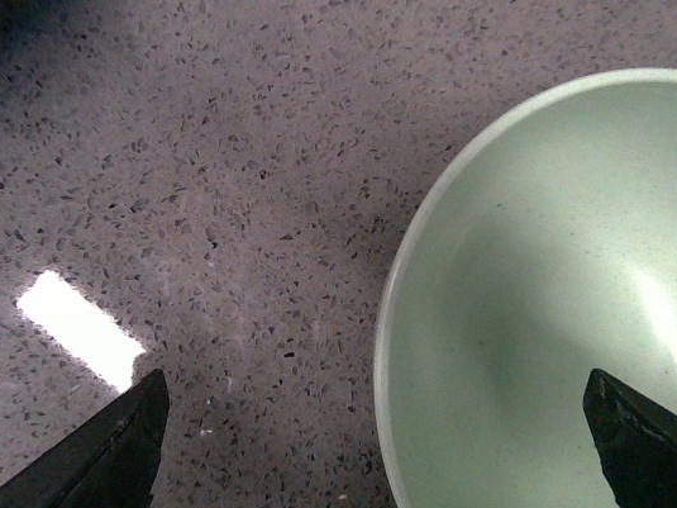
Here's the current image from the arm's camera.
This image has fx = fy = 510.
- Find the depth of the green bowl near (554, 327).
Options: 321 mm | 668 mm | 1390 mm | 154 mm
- 154 mm
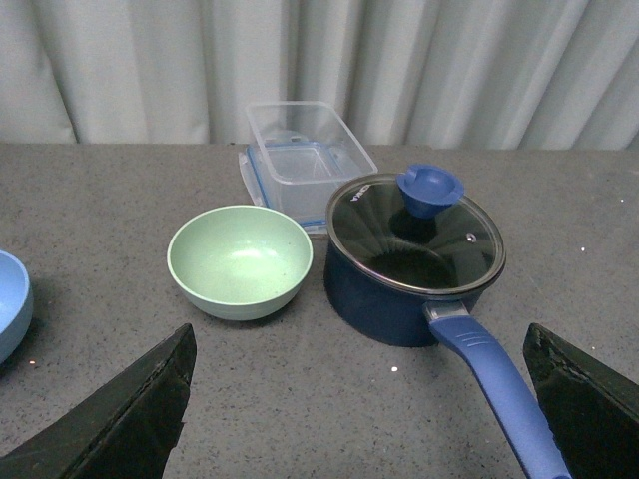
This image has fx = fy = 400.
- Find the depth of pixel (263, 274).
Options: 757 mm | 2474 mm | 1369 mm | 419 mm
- 419 mm
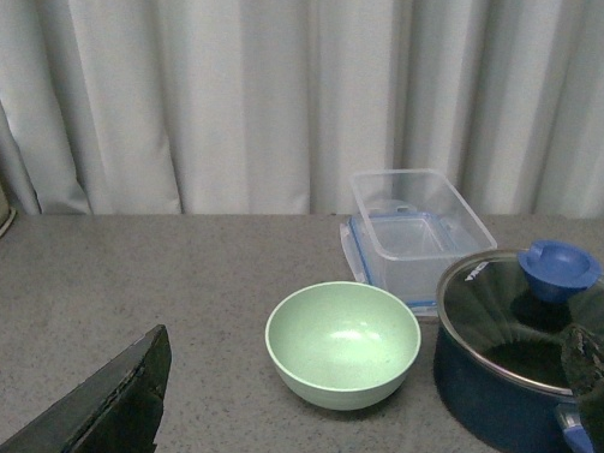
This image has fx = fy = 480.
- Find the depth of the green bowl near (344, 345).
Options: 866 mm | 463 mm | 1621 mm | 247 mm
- 463 mm
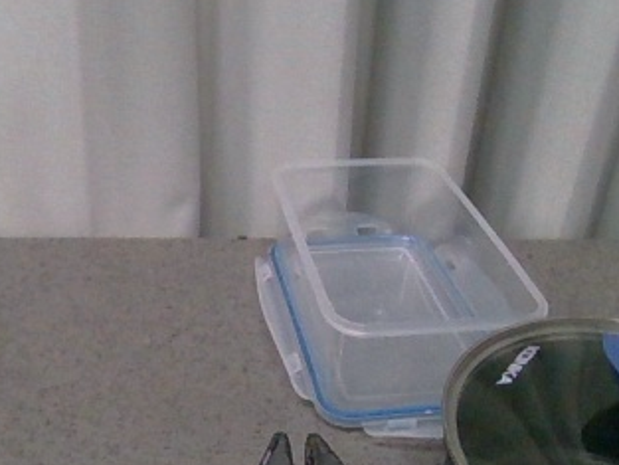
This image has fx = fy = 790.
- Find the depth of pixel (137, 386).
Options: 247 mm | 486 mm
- 486 mm
